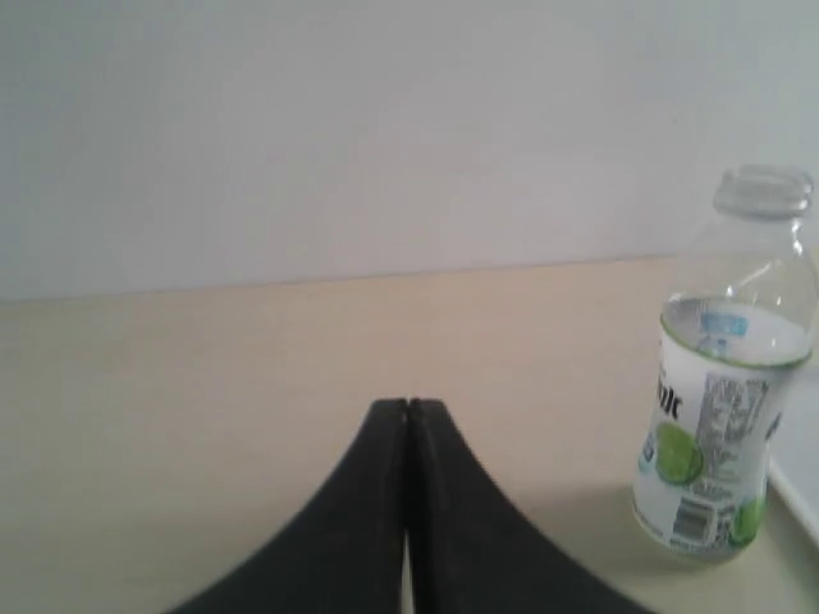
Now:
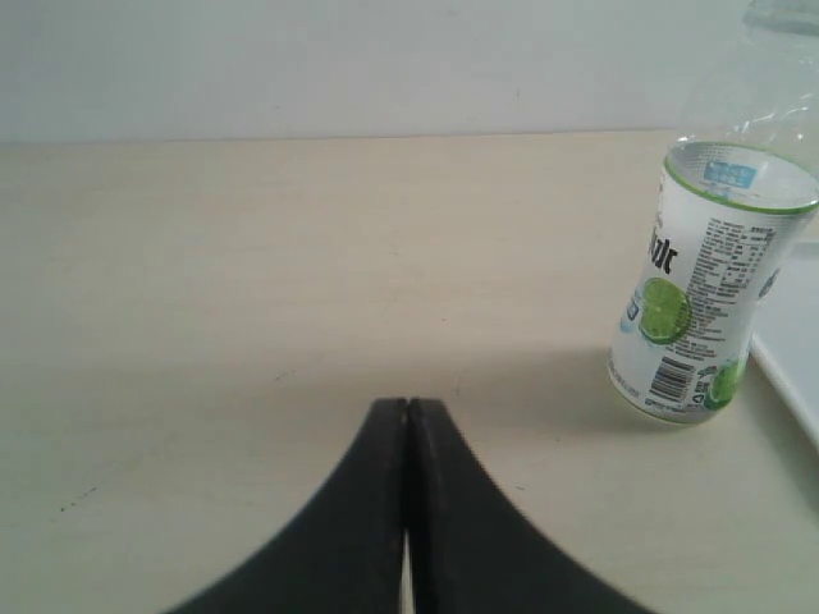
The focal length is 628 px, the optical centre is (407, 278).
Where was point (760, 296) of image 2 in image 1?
[767, 438]
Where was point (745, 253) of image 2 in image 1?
[744, 403]
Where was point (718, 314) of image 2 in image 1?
[728, 457]
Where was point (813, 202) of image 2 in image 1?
[800, 357]
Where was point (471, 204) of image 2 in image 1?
[489, 336]
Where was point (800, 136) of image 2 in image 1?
[778, 301]
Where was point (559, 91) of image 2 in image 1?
[565, 224]
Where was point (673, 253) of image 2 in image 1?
[678, 401]
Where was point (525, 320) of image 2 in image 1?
[548, 456]
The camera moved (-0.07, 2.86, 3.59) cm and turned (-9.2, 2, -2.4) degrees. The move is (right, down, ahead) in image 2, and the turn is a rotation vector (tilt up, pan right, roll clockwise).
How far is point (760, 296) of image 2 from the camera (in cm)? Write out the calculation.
Same point in image 1: (767, 438)
Lens distortion: small
Without the rotation = (767, 438) rotated by (9.2, -2, 2.4) degrees = (724, 346)
Shift in y = 346 - 296 = 50 px
Pixels from centre = 346 - 278 = 68 px
Depth = (focal length · move down - pixels from centre · move ahead) / shift = (628 · 2.86 - 68 · 3.59) / 50 = (1796.08 - 244.12) / 50 = 1551.96 / 50 = 31.0 cm
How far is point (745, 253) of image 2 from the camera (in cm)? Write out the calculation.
Same point in image 1: (744, 403)
Lens distortion: small
Without the rotation = (744, 403) rotated by (9.2, -2, 2.4) degrees = (707, 312)
Shift in y = 312 - 253 = 59 px
Pixels from centre = 312 - 278 = 34 px
Depth = (focal length · move down - pixels from centre · move ahead) / shift = (628 · 2.86 - 34 · 3.59) / 59 = (1796.08 - 122.06) / 59 = 1674.02 / 59 = 28.4 cm
